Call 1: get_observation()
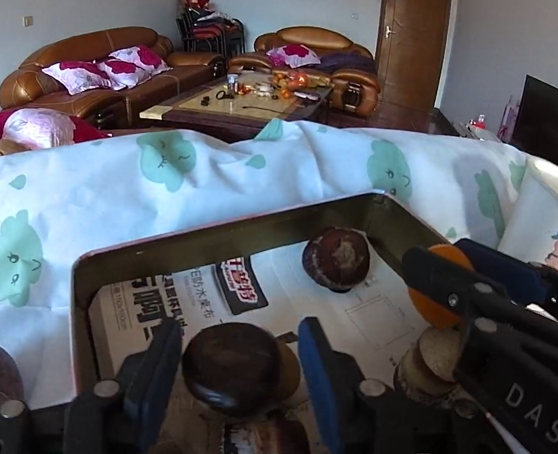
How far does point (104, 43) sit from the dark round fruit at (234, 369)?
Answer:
About 3.12 meters
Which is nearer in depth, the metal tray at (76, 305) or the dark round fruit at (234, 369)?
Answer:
The dark round fruit
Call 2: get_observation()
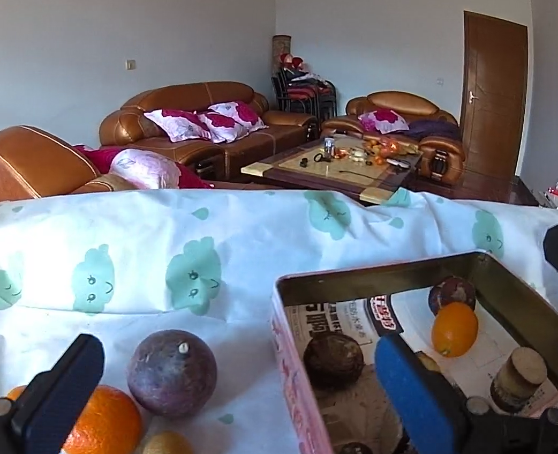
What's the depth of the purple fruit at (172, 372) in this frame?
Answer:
About 0.14 meters
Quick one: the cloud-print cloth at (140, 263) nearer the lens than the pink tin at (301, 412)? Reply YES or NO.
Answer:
NO
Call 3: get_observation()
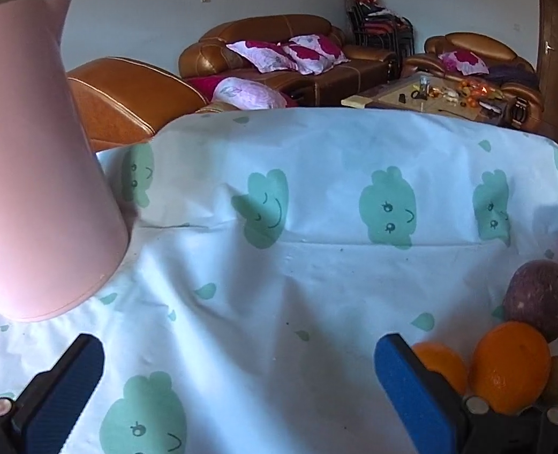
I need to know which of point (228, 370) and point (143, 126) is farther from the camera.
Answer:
Point (143, 126)
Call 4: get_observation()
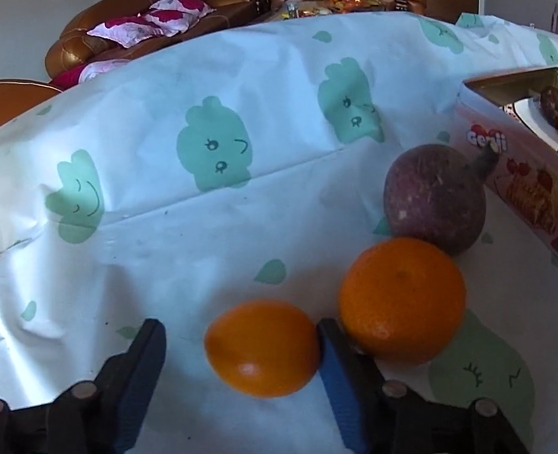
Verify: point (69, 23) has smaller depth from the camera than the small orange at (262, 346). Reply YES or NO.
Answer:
NO
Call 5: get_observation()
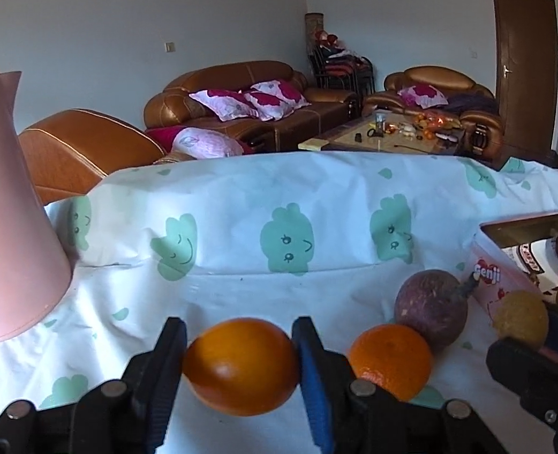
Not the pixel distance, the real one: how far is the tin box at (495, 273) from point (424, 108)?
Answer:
About 3.36 meters
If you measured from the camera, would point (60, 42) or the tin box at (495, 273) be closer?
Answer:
The tin box at (495, 273)
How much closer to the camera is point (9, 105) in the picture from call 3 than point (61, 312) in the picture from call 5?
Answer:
0.09 meters
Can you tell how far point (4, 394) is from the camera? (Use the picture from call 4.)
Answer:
About 0.10 meters
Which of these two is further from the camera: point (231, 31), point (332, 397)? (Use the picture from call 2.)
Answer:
Point (231, 31)
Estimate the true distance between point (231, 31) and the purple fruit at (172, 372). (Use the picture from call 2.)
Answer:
About 4.01 meters
